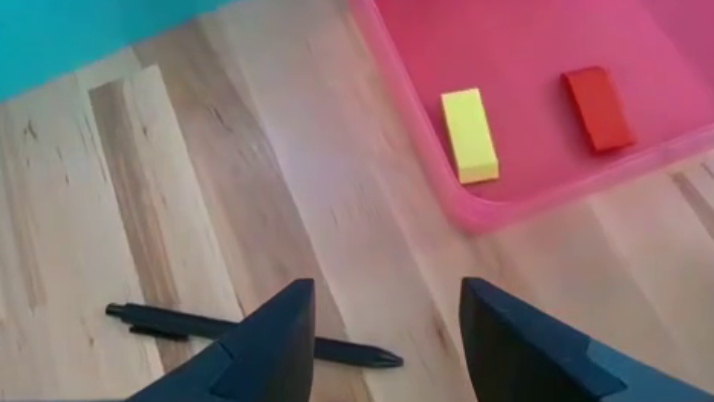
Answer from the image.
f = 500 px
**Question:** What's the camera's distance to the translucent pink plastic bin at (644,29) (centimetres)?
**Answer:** Approx. 27.5 centimetres

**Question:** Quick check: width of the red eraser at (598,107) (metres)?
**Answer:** Approx. 0.023 metres

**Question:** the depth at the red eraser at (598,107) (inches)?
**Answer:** Approx. 10.0 inches

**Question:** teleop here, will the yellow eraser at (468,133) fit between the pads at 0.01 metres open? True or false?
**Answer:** False

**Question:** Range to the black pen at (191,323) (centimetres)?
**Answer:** Approx. 23.6 centimetres

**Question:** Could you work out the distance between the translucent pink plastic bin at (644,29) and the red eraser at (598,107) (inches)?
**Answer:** Approx. 2.5 inches

